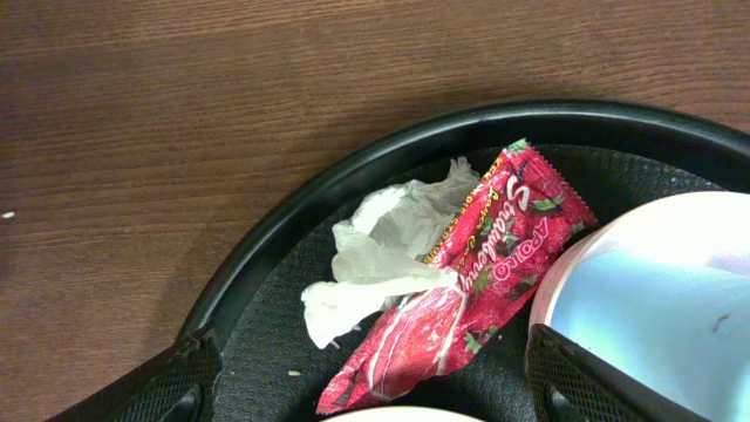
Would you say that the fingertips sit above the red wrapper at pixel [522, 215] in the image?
no

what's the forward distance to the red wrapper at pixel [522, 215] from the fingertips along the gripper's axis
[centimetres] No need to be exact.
7 centimetres

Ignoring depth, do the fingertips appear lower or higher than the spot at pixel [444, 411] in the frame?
higher

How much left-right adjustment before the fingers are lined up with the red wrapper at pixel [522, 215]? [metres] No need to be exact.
right 0.06 metres

